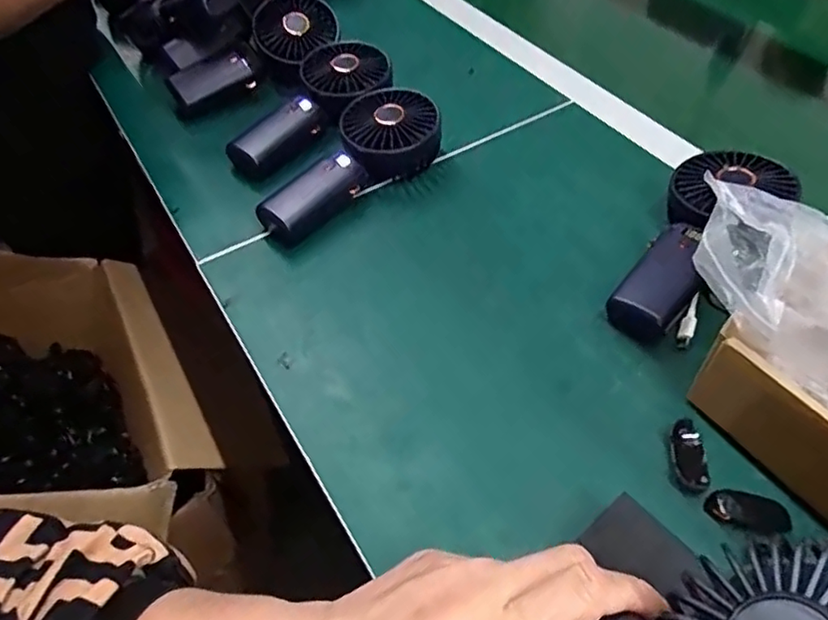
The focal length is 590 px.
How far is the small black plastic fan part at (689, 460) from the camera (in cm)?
35.3
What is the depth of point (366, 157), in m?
0.496
